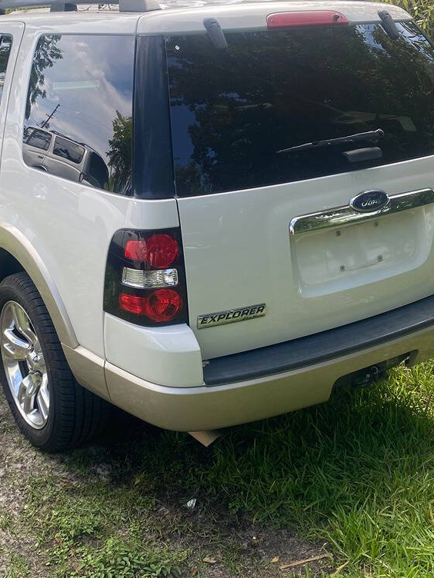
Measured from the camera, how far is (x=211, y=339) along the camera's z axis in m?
2.25

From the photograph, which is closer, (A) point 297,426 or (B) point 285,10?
(B) point 285,10

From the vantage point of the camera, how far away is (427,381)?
11.3 ft

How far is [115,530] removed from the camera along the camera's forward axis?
2.63 m

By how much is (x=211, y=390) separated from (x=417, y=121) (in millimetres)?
1269

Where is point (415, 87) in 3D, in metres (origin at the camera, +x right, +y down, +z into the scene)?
(0.74, -0.75, 2.69)

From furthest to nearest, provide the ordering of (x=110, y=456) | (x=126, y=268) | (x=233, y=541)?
(x=110, y=456)
(x=233, y=541)
(x=126, y=268)

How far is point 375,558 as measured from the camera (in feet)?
8.03

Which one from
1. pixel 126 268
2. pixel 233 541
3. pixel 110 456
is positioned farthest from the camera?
pixel 110 456

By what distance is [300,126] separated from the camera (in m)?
2.36

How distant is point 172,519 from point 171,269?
1.08 meters

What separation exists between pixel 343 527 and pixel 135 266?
1.21 m

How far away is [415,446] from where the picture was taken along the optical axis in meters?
2.98

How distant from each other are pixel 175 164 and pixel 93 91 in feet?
1.65

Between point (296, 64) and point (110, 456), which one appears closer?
point (296, 64)

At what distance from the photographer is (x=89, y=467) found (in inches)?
118

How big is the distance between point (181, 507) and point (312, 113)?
1541 mm

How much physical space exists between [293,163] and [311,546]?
1331 mm

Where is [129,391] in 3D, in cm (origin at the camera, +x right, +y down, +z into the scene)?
(-28, 33, 231)

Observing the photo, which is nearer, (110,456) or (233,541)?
(233,541)

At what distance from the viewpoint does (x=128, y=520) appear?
8.81 ft

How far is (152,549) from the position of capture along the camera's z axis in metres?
2.55

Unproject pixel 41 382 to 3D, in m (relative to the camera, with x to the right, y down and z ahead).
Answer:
(-0.74, 0.40, 3.00)
